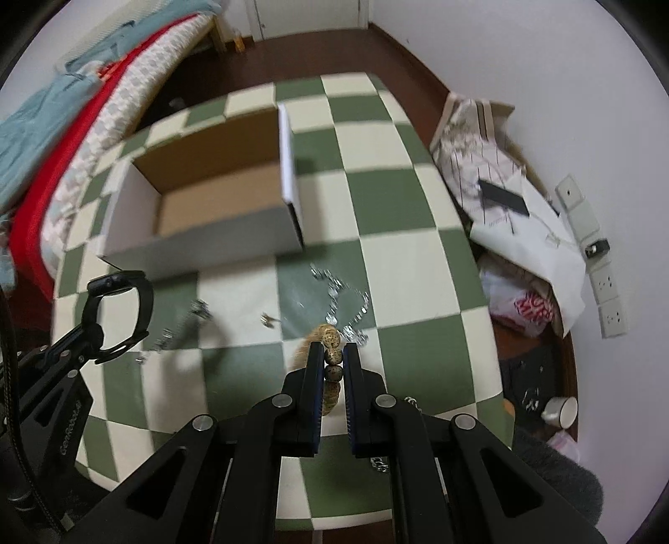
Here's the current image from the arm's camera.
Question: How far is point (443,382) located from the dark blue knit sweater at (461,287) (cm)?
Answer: There isn't a dark blue knit sweater in this view.

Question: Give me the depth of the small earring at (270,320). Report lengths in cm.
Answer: ~21cm.

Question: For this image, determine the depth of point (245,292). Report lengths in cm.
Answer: ~21cm.

